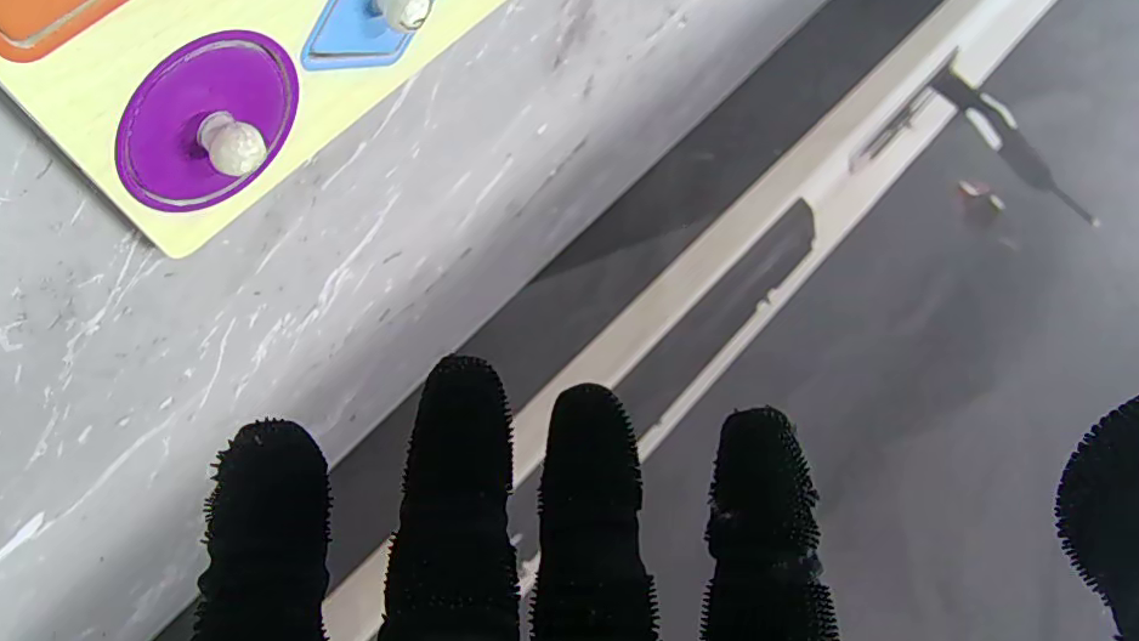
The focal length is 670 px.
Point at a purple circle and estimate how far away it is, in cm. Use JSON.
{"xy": [208, 123], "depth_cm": 15.4}
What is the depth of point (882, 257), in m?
0.66
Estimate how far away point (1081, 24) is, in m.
0.81
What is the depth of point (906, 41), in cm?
72.8
